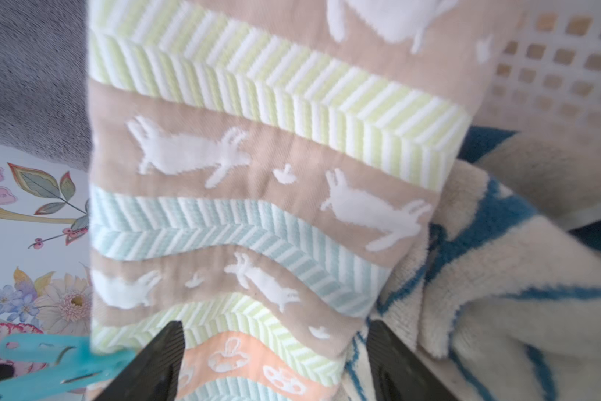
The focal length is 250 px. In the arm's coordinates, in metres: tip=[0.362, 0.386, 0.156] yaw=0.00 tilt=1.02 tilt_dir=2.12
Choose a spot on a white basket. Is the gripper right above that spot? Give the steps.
White basket: at (560, 93)
Where the gripper would land: (322, 331)
Offset right in the image ≈ 0.111 m
Offset up in the image ≈ 0.100 m
Image right, in the arm's axes = (cos(yaw), sin(yaw)) = (cos(0.00), sin(0.00)) = (1.000, 0.000)
Image up, in the arm's axes = (-sin(yaw), cos(yaw)) = (0.000, 1.000)
Move = offset right × image right + offset up × image up = 0.111 × (1.000, 0.000) + 0.100 × (0.000, 1.000) = (0.111, 0.100) m
Target = tip + move = (0.362, 0.386) + (0.111, 0.100) = (0.473, 0.486) m
Distance to move = √(0.111² + 0.100²) = 0.149 m
Lined up (within 0.02 m)? 0.149 ≥ 0.02, so no
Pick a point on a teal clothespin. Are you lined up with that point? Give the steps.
Teal clothespin: at (80, 368)
Where the gripper would land: (322, 331)
Offset right in the image ≈ -0.082 m
Offset up in the image ≈ -0.015 m
Image right, in the arm's axes = (cos(yaw), sin(yaw)) = (cos(0.00), sin(0.00)) = (1.000, 0.000)
Image up, in the arm's axes = (-sin(yaw), cos(yaw)) = (0.000, 1.000)
Move = offset right × image right + offset up × image up = -0.082 × (1.000, 0.000) + (-0.015) × (0.000, 1.000) = (-0.082, -0.015) m
Target = tip + move = (0.362, 0.386) + (-0.082, -0.015) = (0.280, 0.371) m
Distance to move = √((-0.082)² + (-0.015)²) = 0.083 m
Lined up (within 0.02 m)? 0.083 ≥ 0.02, so no
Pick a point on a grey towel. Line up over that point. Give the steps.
Grey towel: at (6, 35)
Where the gripper would land: (322, 331)
Offset right in the image ≈ -0.301 m
Offset up in the image ≈ 0.274 m
Image right, in the arm's axes = (cos(yaw), sin(yaw)) = (cos(0.00), sin(0.00)) = (1.000, 0.000)
Image up, in the arm's axes = (-sin(yaw), cos(yaw)) = (0.000, 1.000)
Move = offset right × image right + offset up × image up = -0.301 × (1.000, 0.000) + 0.274 × (0.000, 1.000) = (-0.301, 0.274) m
Target = tip + move = (0.362, 0.386) + (-0.301, 0.274) = (0.061, 0.660) m
Distance to move = √((-0.301)² + 0.274²) = 0.407 m
Already lined up (within 0.02 m)? 0.407 ≥ 0.02, so no
